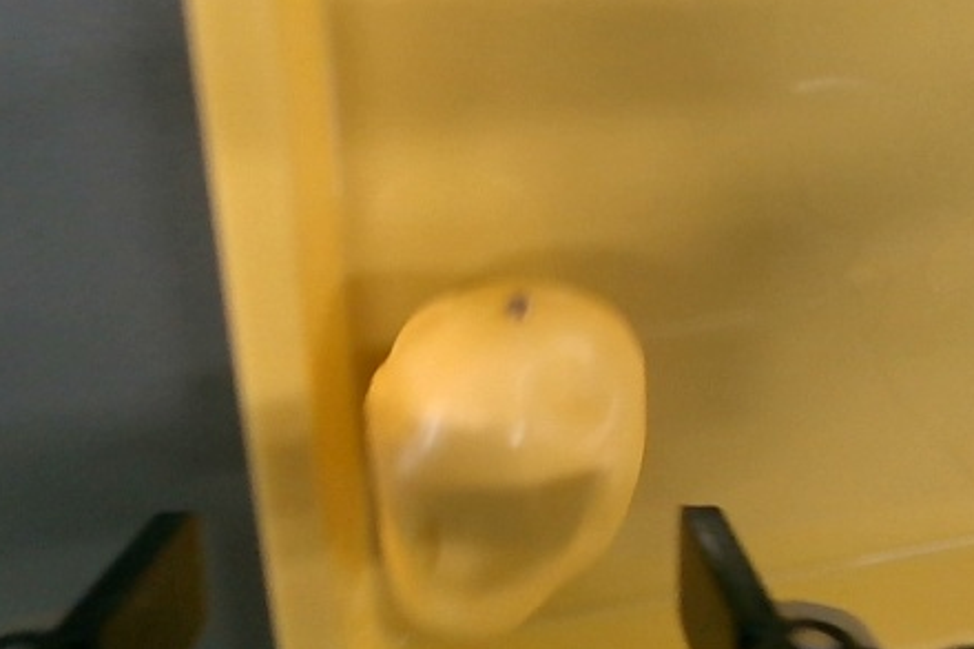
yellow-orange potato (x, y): (x=501, y=446)
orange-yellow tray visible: true
